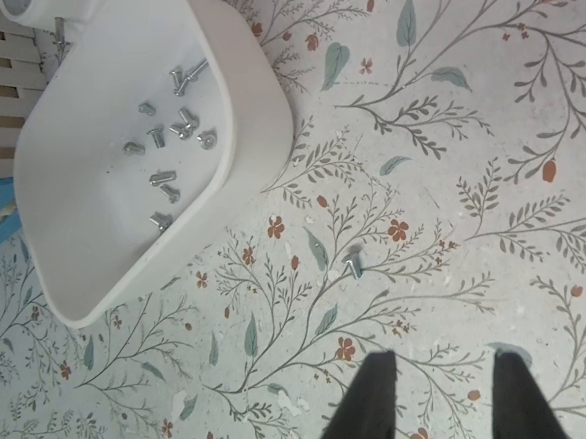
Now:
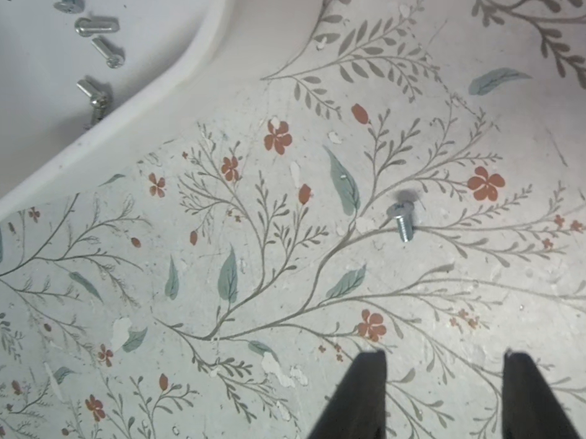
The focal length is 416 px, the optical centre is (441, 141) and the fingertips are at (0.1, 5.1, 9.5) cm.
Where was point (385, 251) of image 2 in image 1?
[347, 290]
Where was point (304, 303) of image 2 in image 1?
[301, 344]
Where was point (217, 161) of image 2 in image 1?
[239, 252]
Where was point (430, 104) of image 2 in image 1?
[360, 187]
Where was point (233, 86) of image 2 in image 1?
[245, 198]
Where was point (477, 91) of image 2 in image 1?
[384, 172]
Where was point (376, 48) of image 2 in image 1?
[326, 159]
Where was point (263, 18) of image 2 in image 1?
[254, 153]
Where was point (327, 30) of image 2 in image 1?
[298, 153]
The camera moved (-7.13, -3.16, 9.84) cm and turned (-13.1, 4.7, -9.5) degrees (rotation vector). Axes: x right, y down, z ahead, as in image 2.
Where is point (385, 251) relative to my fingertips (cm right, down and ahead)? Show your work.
Match in image 1: (347, 290)
Lens distortion: small
Without the rotation = (347, 290) rotated by (13.1, -4.7, 9.5) degrees = (301, 172)
Shift in x = 301 − 385 = -84 px
Pixels from centre = 301 − 441 = -140 px
Depth = (focal length × move right − pixels from centre × move ahead) ÷ shift = (416 × (-7.13) − (-140) × 9.84) ÷ (-84) = (-2966.08 − (-1377.6)) ÷ (-84) = -1588.48 ÷ (-84) = 18.9 cm
Right of the camera ≈ -2.5 cm
Down from the camera ≈ 4.7 cm
From the fingertips = (right, down, depth) − fingertips = (-2.5, 4.7, 18.9) − (0.1, 5.1, 9.5) = (-2.6, -0.4, 9.4) cm
Would the fingertips close on that exact spot? no
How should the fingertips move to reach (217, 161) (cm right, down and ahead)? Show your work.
Match in image 1: (239, 252)
Lens distortion: small, but non-square pixels can throw off triangulation
Depth by eye ≈ 22.0 cm
Right of the camera = (x − centre x) × depth ÷ focal length = (217 − 441) × 22.0 ÷ 416 = -11.8 cm
Down from the camera = (y − centre y) × depth ÷ focal length = (161 − 141) × 22.0 ÷ 416 = 1.1 cm
From the fingertips = (right, down, depth) − fingertips = (-11.8, 1.1, 22.0) − (0.1, 5.1, 9.5) = (-11.9, -4.0, 12.5) cm
Would the fingertips close on that exact spot? no
